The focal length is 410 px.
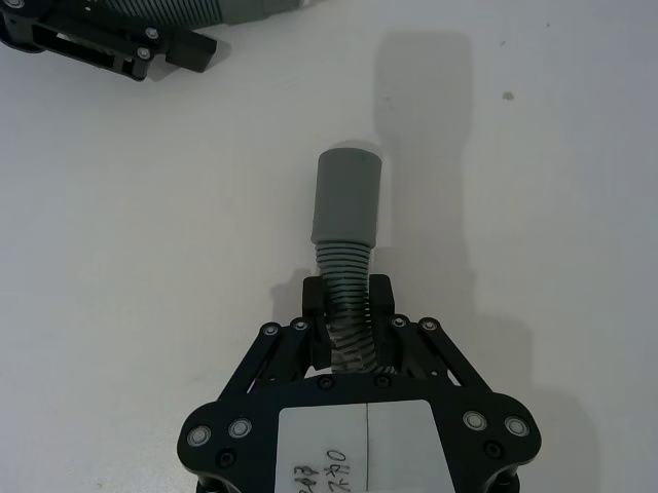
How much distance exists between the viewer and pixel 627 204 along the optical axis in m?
0.161

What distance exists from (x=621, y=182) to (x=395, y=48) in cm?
10.8

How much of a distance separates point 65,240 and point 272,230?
0.092m

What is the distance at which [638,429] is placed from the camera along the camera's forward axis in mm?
151

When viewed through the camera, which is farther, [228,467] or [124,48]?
[124,48]

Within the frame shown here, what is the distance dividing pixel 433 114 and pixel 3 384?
0.707ft

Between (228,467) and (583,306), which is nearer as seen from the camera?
(228,467)

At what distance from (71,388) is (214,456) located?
0.373 ft

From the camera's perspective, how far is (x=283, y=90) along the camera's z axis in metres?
0.171

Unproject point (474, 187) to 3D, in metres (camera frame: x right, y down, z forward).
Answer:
(0.058, -0.024, 0.163)

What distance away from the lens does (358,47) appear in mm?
173

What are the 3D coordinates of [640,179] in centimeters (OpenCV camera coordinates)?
(12.5, -2.7, 16.2)

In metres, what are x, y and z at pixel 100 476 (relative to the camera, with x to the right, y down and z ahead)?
(-0.095, 0.095, 0.165)

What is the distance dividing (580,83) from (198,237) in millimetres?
172

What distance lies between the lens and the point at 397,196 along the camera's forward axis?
16.4 centimetres

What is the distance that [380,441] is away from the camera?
0.095 meters

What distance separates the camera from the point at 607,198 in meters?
0.161

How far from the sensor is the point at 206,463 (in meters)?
0.091

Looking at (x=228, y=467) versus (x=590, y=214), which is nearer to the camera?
(x=228, y=467)

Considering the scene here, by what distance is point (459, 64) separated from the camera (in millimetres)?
170

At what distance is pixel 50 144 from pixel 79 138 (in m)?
0.013
